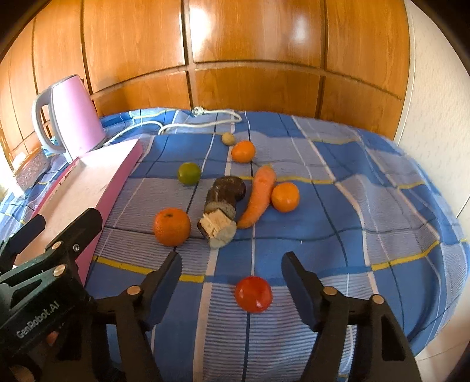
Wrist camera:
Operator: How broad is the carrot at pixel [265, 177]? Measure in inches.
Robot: about 0.9 inches
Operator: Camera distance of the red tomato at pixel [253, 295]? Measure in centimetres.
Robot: about 12.2 centimetres
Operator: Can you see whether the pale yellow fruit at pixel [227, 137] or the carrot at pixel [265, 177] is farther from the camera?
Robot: the pale yellow fruit
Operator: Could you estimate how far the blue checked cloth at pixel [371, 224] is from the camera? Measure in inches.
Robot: about 7.1 inches
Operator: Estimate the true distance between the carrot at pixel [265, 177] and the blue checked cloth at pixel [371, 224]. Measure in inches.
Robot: about 6.2 inches
